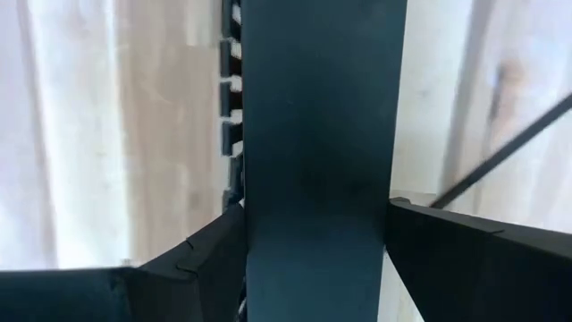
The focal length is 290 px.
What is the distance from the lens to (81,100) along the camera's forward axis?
0.525 feet

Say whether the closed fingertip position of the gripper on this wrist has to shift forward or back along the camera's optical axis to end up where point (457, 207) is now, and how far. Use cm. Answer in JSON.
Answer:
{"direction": "forward", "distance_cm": 3.8}

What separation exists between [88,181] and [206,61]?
0.329ft

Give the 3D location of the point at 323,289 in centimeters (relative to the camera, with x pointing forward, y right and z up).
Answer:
(10.4, 1.3, -4.5)

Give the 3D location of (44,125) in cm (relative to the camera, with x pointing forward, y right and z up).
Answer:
(16.6, -14.0, 2.2)

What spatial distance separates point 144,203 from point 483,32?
195 millimetres

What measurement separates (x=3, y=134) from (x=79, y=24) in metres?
0.083

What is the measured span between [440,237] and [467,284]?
0.014 metres

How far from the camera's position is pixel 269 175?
0.312 ft

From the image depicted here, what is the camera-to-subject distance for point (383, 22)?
0.083m

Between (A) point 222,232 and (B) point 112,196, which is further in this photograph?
(B) point 112,196

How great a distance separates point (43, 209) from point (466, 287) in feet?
0.727

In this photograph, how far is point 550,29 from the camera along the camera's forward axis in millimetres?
127

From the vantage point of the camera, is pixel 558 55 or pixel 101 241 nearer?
pixel 558 55

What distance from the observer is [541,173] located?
13.9cm

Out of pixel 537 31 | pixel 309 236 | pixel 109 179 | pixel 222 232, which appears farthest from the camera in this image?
pixel 109 179

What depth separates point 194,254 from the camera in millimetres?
65

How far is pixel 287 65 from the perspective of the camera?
0.287 ft

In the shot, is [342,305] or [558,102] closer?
[342,305]

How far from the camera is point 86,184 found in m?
0.170

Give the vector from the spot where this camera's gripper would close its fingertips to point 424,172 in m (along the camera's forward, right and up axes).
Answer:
(0.037, 0.059, 0.014)

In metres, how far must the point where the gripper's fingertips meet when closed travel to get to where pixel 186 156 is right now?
0.086

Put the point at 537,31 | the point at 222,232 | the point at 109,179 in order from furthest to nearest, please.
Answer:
the point at 109,179, the point at 537,31, the point at 222,232

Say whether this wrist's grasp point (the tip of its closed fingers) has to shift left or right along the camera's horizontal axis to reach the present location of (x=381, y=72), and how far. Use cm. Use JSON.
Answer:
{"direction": "right", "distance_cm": 1.8}

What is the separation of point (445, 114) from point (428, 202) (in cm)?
4.5

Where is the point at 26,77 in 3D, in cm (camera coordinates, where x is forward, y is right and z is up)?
(16.1, -14.6, 4.8)

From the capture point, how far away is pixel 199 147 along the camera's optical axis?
0.157m
